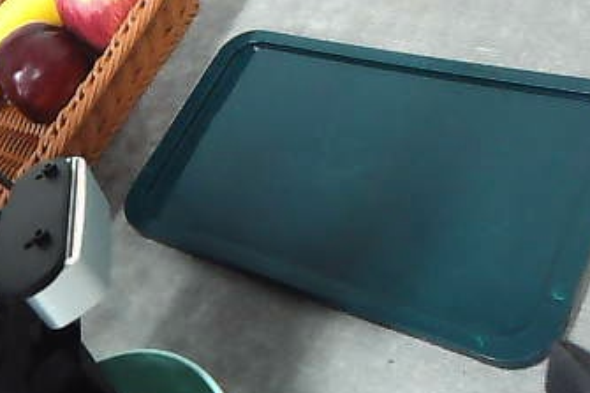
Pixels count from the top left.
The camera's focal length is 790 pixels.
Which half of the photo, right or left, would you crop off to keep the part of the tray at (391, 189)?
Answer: Left.
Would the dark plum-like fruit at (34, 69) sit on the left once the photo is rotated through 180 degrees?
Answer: No.
